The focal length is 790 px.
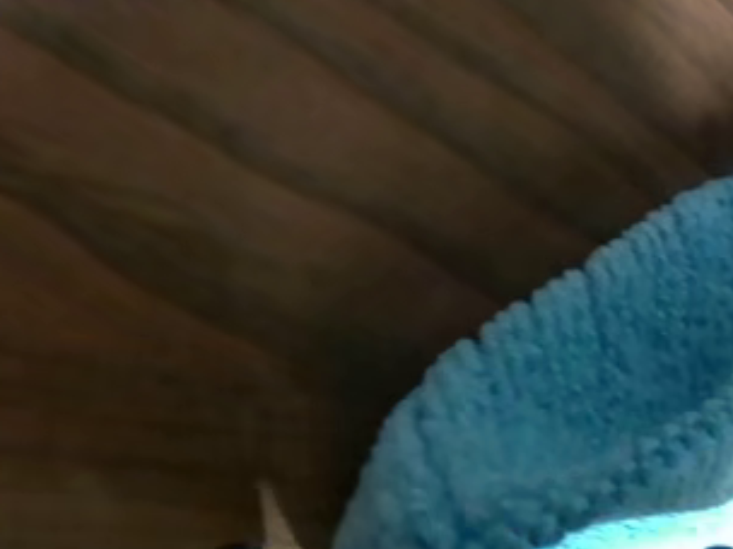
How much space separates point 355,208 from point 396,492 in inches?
1.43

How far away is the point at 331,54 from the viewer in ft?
0.316

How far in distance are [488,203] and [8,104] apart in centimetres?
6.0

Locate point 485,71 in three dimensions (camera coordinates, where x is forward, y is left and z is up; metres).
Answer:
(0.106, -0.016, 0.028)

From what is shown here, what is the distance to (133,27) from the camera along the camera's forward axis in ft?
0.284

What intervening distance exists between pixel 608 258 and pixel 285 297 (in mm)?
46

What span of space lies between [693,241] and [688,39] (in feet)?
0.120

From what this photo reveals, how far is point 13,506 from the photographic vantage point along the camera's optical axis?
0.091 meters

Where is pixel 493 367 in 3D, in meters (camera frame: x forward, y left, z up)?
(0.101, -0.017, -0.012)

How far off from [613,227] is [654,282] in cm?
1.8

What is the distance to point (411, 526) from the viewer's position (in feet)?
0.273

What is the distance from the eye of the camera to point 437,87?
0.340 feet

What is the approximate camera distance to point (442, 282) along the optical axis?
110mm

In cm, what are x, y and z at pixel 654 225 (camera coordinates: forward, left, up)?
(11.2, -4.3, 0.7)

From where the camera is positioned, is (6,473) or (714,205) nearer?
(6,473)

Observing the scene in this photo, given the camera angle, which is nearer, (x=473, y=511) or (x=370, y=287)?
(x=473, y=511)

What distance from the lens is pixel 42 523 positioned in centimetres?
9.2

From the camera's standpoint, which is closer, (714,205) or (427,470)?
(427,470)

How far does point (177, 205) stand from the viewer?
0.092 meters

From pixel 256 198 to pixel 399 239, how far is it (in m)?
0.020

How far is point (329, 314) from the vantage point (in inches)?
4.06
